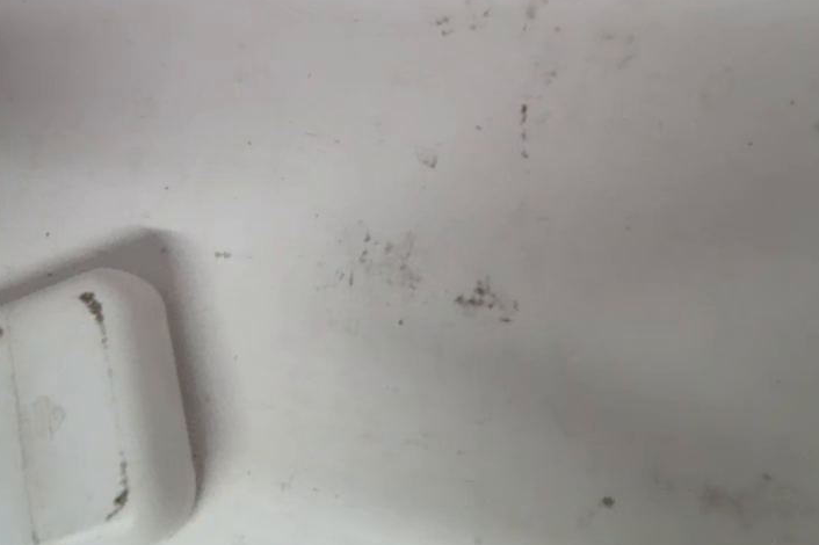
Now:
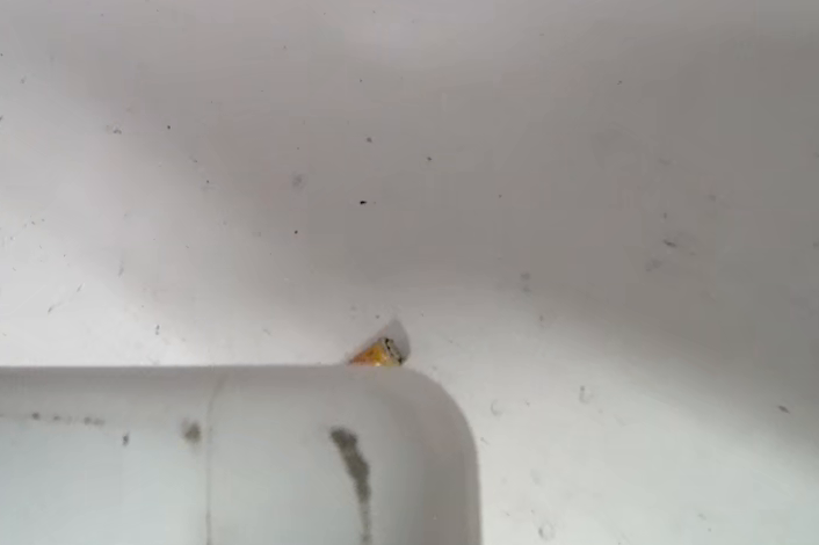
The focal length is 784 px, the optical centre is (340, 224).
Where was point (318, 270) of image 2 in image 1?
out of view
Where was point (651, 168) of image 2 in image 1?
out of view
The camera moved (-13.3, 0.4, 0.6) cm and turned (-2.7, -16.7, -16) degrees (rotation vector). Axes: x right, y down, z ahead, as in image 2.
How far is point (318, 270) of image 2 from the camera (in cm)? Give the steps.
Same point in image 1: out of view, so can't triangulate
Depth by eye ≈ 26.3 cm
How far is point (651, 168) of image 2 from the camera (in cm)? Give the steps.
Same point in image 1: out of view, so can't triangulate
Depth by eye ≈ 21.5 cm
